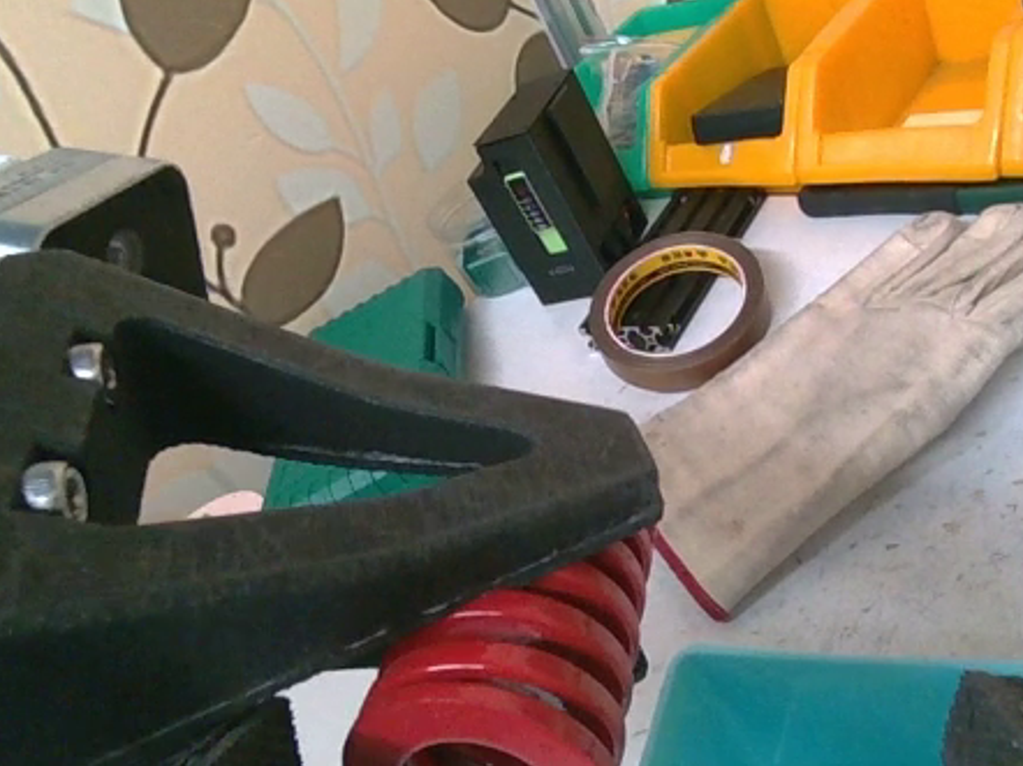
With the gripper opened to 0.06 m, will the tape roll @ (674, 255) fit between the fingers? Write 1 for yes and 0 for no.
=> 0
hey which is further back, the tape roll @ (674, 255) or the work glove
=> the tape roll
